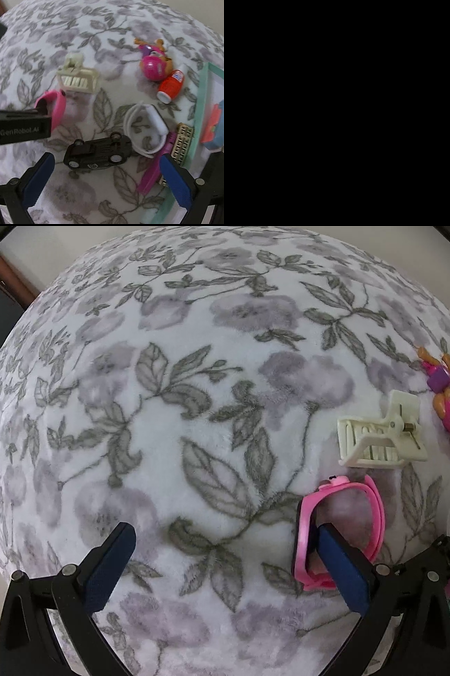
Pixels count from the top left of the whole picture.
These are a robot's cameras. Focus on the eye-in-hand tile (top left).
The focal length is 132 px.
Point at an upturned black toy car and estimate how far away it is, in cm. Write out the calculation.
Position in the image: (98, 155)
Edges: (96, 139), (102, 169)
Apparent span = √((102 - 96)² + (169 - 139)²) = 31 px
Actual span ≈ 3.2 cm
Distance from the camera = focal length · actual span / apparent span = 132 · 3.2 / 31 = 13.6 cm
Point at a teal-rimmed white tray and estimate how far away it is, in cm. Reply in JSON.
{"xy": [201, 97], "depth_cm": 14.2}
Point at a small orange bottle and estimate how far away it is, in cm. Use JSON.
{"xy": [171, 87], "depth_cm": 15.3}
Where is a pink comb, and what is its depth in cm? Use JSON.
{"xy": [155, 168], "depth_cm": 13.0}
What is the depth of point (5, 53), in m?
0.23
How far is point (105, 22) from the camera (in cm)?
22.6
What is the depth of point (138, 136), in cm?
15.6
